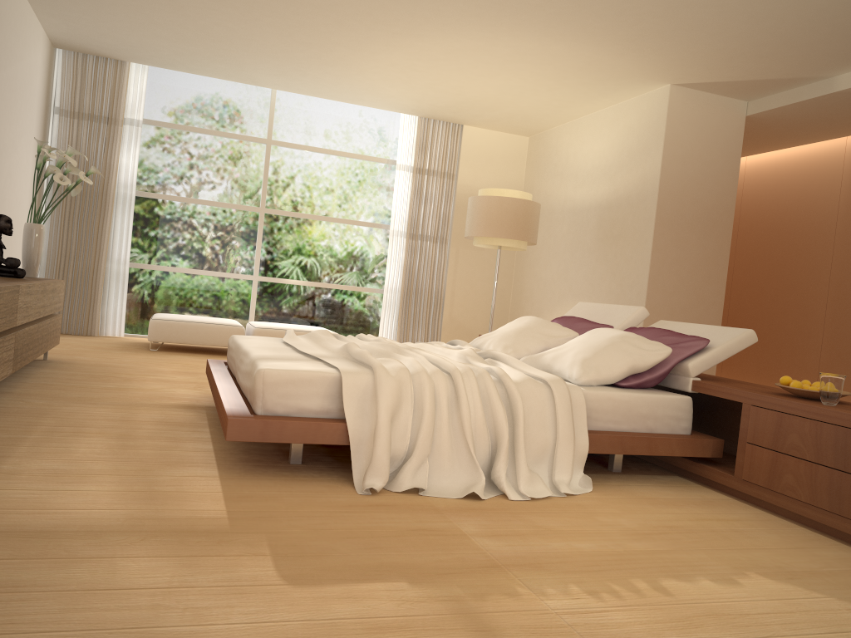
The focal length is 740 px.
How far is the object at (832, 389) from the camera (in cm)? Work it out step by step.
Edges: (832, 373), (832, 405)
True span ≈ 14.8 cm
Span in the image = 405 - 373 = 32 px
Depth = focal length * true span / span in the image = 740 * 14.8 / 32 = 342.2 cm
